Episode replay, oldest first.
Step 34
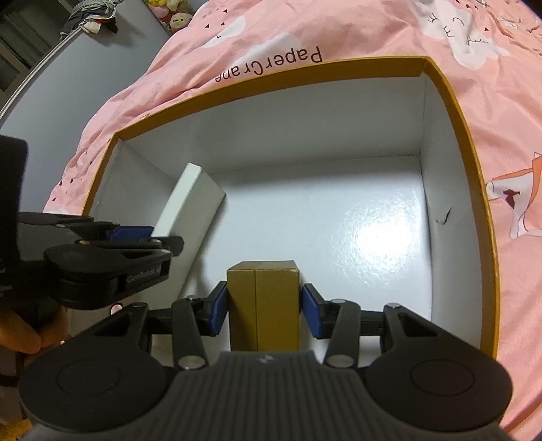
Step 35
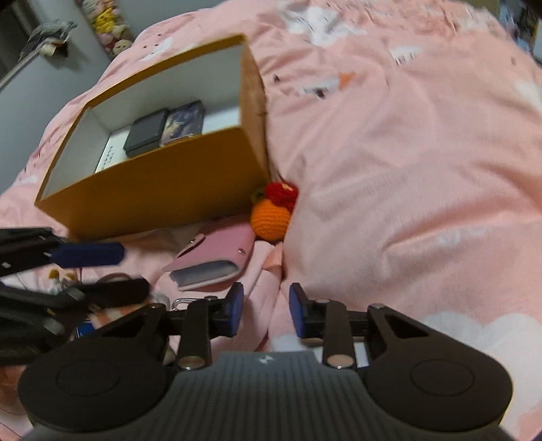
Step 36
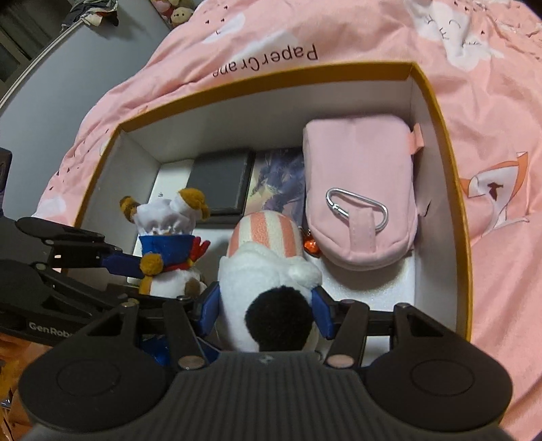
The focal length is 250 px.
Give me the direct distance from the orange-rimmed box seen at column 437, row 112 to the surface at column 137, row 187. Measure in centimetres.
30.0
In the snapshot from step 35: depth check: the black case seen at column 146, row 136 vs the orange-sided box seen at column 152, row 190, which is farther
black case
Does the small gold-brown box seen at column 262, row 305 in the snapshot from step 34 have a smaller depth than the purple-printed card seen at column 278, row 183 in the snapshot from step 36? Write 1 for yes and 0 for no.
1
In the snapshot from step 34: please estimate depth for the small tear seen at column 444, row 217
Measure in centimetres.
13.8
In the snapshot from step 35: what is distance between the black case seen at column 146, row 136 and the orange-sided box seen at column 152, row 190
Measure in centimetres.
17.6
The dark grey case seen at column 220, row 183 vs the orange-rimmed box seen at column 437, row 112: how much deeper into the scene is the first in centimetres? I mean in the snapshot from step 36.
14.2
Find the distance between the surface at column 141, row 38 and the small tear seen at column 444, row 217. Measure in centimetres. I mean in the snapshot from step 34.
199.7
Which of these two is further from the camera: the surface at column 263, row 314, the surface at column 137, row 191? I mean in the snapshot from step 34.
surface at column 137, row 191
